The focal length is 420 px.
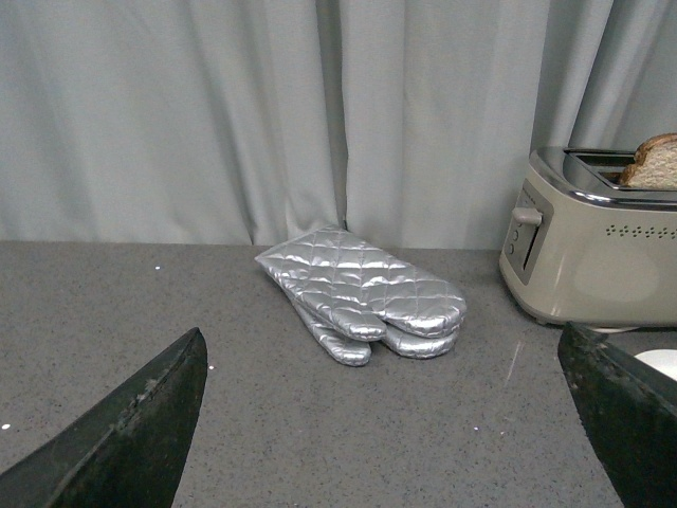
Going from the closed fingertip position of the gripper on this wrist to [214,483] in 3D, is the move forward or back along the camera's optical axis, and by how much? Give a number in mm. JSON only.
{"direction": "forward", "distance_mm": 253}

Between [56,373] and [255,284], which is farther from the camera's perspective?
[255,284]

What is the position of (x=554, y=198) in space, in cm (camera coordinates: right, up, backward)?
(23.8, 6.8, -46.0)

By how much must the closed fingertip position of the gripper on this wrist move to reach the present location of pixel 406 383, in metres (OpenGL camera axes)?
(0.063, -0.114, -0.351)

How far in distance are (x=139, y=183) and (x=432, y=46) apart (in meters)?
0.454

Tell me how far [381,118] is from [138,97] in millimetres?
325

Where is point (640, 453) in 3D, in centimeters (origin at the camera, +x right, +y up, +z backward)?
(5.4, -3.5, -7.5)

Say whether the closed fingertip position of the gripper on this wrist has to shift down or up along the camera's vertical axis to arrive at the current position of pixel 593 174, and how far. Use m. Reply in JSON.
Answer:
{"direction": "up", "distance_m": 0.115}

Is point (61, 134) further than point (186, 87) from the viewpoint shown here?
Yes

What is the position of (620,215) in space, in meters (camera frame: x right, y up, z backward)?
(0.288, 0.046, -0.427)

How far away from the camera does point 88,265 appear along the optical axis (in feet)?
2.044

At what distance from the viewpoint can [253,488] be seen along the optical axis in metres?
0.351

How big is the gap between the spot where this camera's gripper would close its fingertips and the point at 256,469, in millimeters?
321

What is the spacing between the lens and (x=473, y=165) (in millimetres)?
612

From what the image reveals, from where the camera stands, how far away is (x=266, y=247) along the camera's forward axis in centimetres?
68.4

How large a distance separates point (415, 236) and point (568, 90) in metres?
0.290

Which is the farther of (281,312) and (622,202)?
(281,312)

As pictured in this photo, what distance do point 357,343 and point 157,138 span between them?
39.9 cm

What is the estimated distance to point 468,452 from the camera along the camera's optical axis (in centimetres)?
38.4

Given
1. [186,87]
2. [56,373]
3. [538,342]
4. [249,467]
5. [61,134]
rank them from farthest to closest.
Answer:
[61,134], [186,87], [538,342], [56,373], [249,467]

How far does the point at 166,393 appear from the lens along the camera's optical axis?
7.8 cm

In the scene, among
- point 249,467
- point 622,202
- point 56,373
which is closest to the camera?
point 249,467

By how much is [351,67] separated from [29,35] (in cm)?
40.4

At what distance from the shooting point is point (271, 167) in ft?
2.057

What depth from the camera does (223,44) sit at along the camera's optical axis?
1.732ft

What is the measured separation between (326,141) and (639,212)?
0.380 metres

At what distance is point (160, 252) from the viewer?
2.167ft
